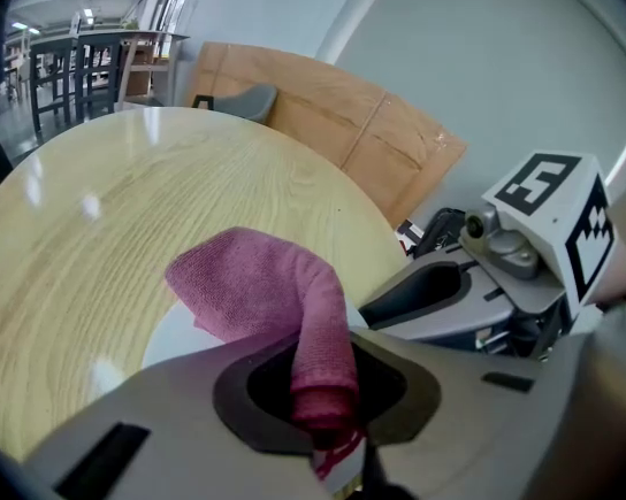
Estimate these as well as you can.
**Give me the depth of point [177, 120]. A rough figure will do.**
23 centimetres

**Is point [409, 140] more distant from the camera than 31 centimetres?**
Yes

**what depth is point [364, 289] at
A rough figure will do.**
18 centimetres

